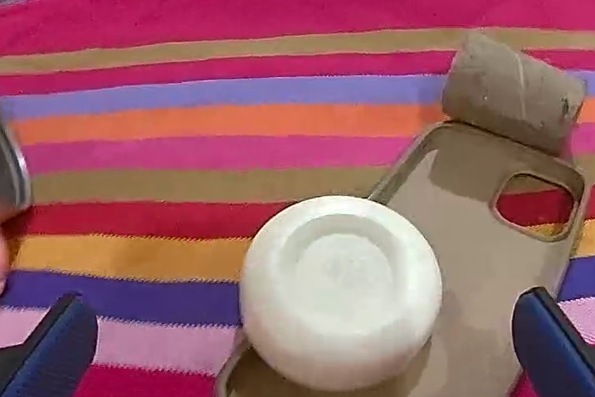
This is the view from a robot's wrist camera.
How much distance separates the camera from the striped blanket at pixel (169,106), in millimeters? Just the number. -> 236
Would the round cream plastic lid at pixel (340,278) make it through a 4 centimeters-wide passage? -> No.
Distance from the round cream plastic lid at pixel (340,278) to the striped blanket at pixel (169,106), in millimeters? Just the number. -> 132
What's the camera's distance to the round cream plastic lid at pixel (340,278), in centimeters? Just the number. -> 14.1
